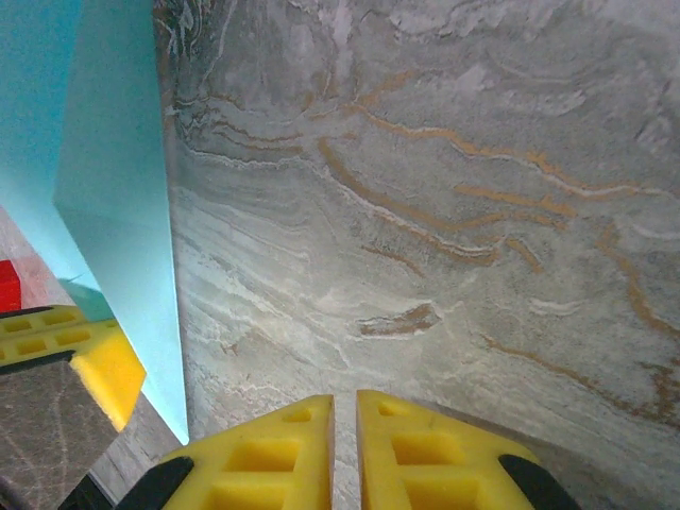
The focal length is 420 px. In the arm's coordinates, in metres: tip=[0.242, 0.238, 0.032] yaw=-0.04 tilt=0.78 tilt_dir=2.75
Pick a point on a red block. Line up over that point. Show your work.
Red block: at (11, 286)
Spot straight below the gripper: (393, 383)
Offset right in the image: about -0.436 m
Offset up in the image: about -0.046 m, ignoring height (the point only appears above the landing spot because of the viewpoint)
Image right, in the arm's axes = (cos(yaw), sin(yaw)) = (cos(-0.04), sin(-0.04)) = (0.999, -0.040)
Image up, in the arm's axes = (-sin(yaw), cos(yaw)) = (0.040, 0.999)
Move = offset right * image right + offset up * image up = -0.436 * (0.999, -0.040) + (-0.046) * (0.040, 0.999) = (-0.437, -0.029) m
Goal = tip + move = (0.242, 0.238) + (-0.437, -0.029) = (-0.195, 0.209) m
Distance to move = sqrt((-0.437)^2 + (-0.029)^2) = 0.438 m
Lined up before moving (within 0.02 m)? 0.438 >= 0.02, so no
